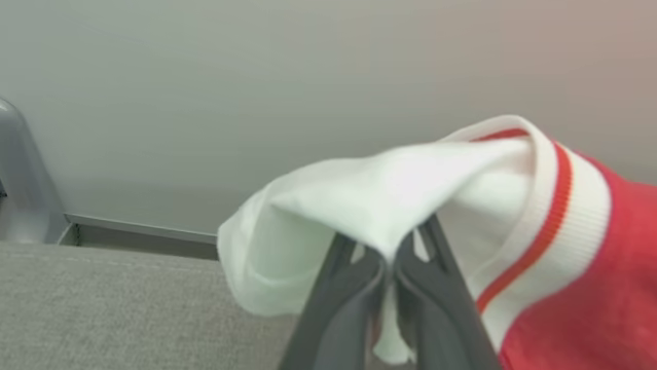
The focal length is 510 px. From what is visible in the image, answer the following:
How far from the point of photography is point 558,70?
1.102ft

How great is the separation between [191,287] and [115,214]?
1.054 ft

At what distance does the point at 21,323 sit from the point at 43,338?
0.013 meters

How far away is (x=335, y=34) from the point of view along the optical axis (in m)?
0.340

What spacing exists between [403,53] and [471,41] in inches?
1.85

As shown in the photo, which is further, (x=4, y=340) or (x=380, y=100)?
(x=380, y=100)

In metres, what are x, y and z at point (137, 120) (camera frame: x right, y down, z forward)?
(-0.157, -0.054, 0.425)

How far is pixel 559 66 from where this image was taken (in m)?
0.333

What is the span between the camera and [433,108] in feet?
1.227

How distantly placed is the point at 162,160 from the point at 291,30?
18.7 centimetres

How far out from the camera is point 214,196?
48.4 centimetres

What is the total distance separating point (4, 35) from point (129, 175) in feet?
0.497

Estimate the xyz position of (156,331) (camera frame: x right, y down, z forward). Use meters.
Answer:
(-0.071, 0.061, 0.216)

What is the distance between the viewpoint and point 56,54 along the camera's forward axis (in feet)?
1.269

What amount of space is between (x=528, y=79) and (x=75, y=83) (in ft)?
1.135

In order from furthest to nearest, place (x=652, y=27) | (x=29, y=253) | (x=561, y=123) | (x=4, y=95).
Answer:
(x=4, y=95) > (x=561, y=123) > (x=652, y=27) > (x=29, y=253)

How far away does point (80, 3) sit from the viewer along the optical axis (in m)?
0.350

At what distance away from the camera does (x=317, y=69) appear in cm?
36.3

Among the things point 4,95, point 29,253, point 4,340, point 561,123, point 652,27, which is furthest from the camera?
point 4,95

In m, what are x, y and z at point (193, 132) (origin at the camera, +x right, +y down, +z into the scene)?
(-0.111, -0.045, 0.425)

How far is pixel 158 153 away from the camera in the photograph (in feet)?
1.476

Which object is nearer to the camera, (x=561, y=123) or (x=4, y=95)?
(x=561, y=123)

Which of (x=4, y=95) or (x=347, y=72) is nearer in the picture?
(x=347, y=72)
